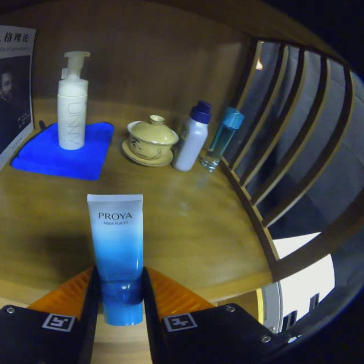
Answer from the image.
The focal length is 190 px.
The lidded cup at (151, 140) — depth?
257 millimetres.
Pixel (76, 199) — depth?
197 millimetres.
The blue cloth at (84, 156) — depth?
236 millimetres.
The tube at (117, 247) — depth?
109 millimetres.
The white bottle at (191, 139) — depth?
280 millimetres.
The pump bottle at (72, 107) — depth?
196 millimetres.
